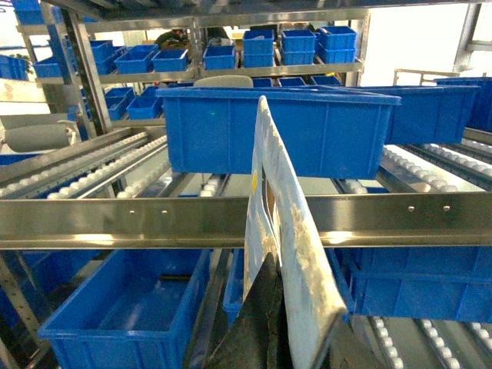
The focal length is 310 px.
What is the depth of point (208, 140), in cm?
62.7
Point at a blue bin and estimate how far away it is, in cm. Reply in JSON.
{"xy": [128, 318], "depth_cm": 102.8}
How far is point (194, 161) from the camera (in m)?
0.65
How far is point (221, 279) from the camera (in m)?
1.17
